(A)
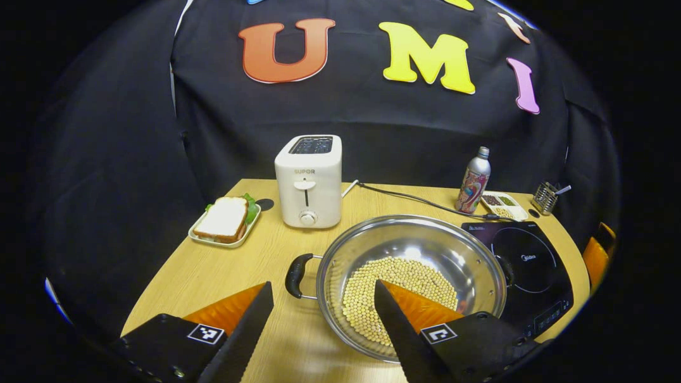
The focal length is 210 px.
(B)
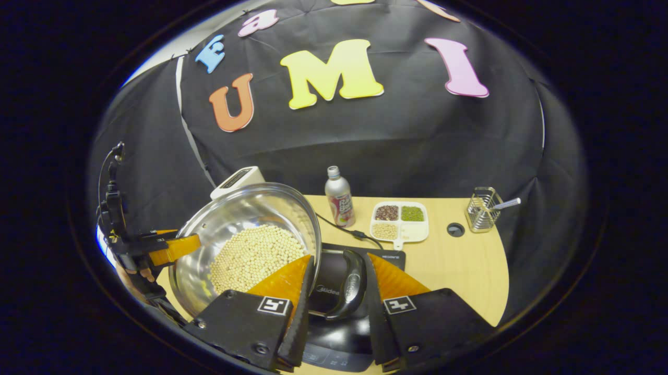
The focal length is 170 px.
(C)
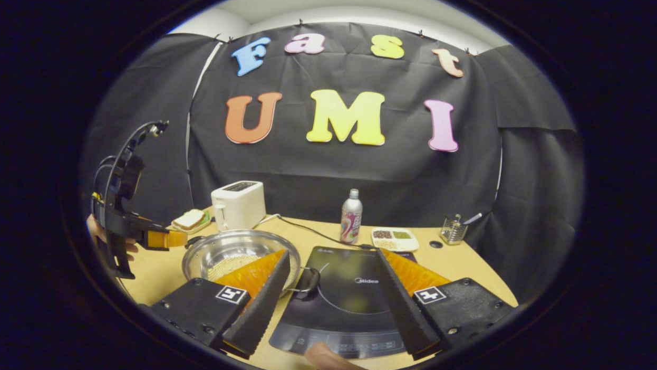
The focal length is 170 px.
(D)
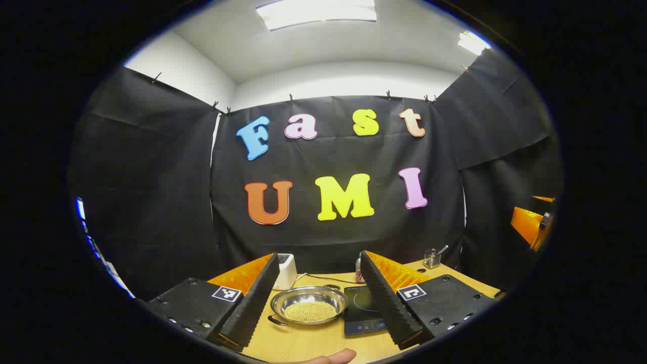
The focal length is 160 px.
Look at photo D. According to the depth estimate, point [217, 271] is 0.72 m from the camera.
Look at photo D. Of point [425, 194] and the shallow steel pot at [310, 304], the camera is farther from point [425, 194].
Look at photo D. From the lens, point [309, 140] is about 1.06 m away.
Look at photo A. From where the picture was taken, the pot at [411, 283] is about 0.26 m away.
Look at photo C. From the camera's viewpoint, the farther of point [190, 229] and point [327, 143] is point [327, 143].
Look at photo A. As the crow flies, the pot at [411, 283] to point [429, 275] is 0.04 m.
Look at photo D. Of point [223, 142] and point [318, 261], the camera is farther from point [223, 142].
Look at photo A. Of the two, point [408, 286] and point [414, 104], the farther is point [414, 104].
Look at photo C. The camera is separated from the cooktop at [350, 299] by 0.25 m.
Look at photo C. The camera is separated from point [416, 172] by 0.71 m.
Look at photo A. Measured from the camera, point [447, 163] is 0.67 m away.
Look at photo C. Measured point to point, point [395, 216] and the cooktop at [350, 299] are 0.59 m apart.
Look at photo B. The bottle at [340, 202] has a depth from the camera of 0.42 m.
